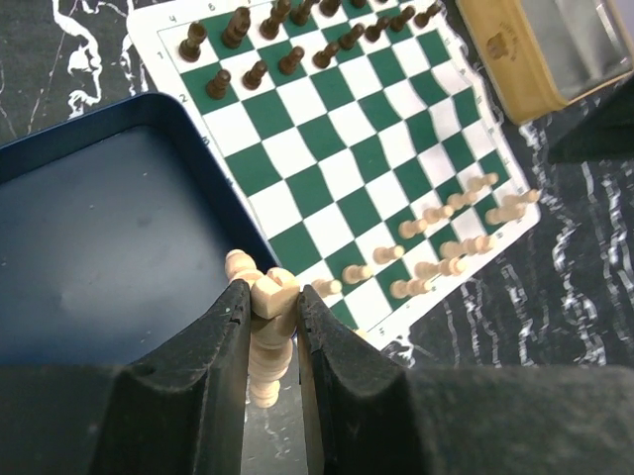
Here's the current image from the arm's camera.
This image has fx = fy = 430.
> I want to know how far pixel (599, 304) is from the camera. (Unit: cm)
53.6 centimetres
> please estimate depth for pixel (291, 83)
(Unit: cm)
37.5 centimetres
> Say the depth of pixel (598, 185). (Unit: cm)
57.7 centimetres
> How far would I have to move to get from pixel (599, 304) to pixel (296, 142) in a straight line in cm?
42.4 centimetres
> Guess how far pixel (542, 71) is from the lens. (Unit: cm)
46.5 centimetres
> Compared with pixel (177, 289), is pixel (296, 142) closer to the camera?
No
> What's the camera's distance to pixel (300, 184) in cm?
36.2 centimetres
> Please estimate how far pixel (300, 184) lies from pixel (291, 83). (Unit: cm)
9.2 centimetres
